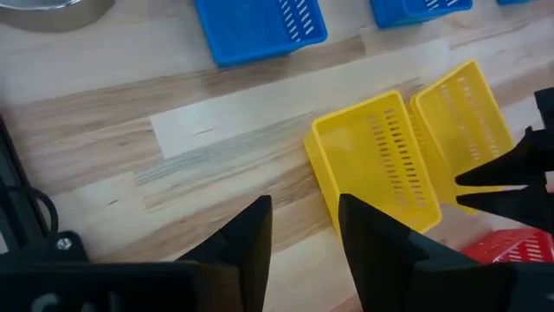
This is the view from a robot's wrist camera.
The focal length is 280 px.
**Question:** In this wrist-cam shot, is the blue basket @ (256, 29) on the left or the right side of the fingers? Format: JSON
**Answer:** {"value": "left"}

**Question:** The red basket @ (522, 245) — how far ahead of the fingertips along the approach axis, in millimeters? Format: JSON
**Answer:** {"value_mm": 225}

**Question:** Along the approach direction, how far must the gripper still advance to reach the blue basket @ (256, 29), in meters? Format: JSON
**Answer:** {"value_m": 0.23}

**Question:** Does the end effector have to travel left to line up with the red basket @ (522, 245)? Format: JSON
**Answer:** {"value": false}

